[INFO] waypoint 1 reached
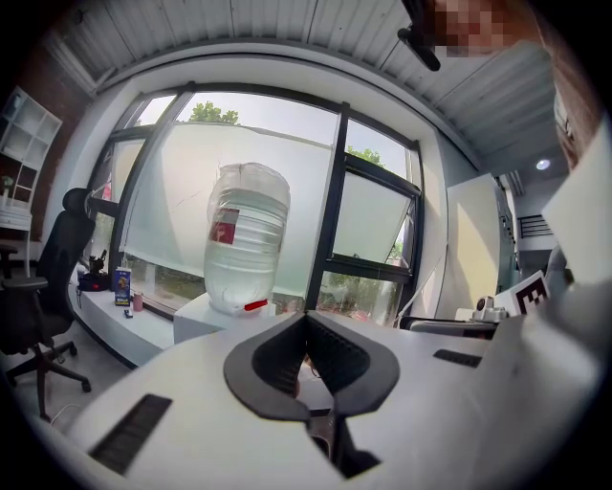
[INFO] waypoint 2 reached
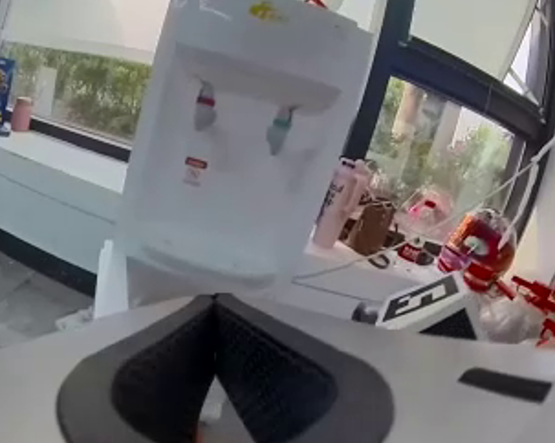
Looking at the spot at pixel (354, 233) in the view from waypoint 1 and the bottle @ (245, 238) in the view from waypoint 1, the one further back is the spot at pixel (354, 233) in the view from waypoint 1.
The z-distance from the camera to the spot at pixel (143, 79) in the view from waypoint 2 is 34 inches.
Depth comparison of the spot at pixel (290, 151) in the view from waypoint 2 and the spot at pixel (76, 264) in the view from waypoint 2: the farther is the spot at pixel (76, 264) in the view from waypoint 2.
